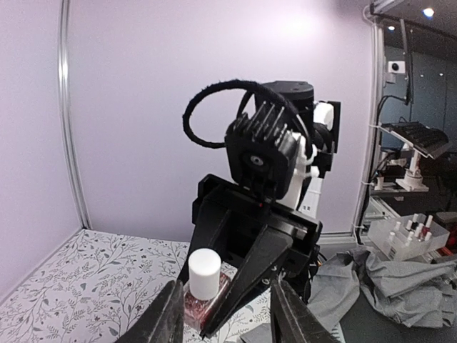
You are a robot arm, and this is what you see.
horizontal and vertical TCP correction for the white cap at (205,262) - 1.0 cm left, then 0.1 cm up.
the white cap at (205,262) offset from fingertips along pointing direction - 1.6 cm.
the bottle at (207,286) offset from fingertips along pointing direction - 1.1 cm.
